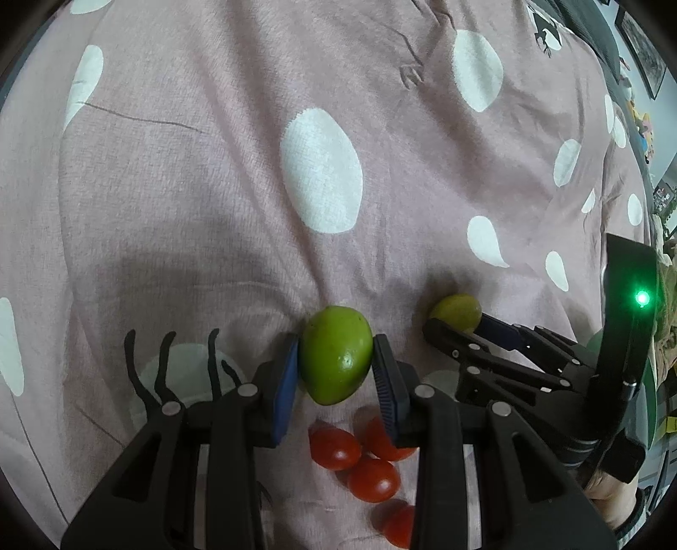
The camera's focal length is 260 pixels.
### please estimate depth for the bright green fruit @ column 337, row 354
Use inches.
4.0 inches

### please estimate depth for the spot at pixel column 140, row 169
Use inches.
3.4 inches

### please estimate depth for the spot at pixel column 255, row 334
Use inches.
4.7 inches

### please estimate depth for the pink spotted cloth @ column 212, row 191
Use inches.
4.2 inches

